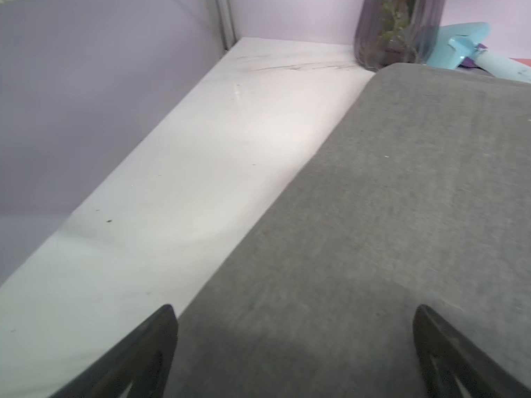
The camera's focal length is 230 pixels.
[INFO] tool-frame up/down offset to the grey fabric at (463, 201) (cm; count down as positive): -1.9
[INFO] the grey fabric approach depth from fingertips (cm): 5.5
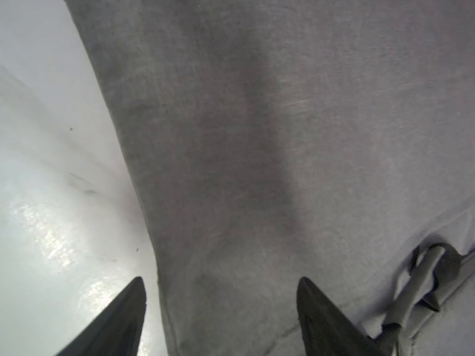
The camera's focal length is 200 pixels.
[INFO] tool-frame up/down offset to the grey fabric at (297, 122) (cm; count down as positive): -5.9
[INFO] the grey fabric at (297, 122) approach depth from fingertips (cm): 6.7
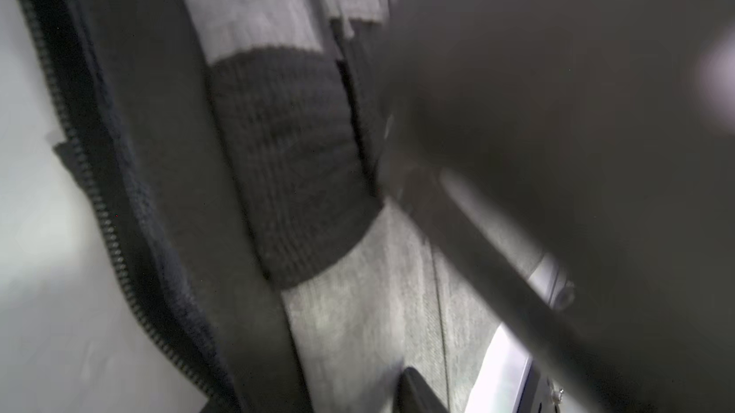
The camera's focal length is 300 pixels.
[INFO] tool-frame up/down offset to the zip (cm; positive means down): -9.8
[INFO] the zip approach depth from fingertips (cm): 1.1
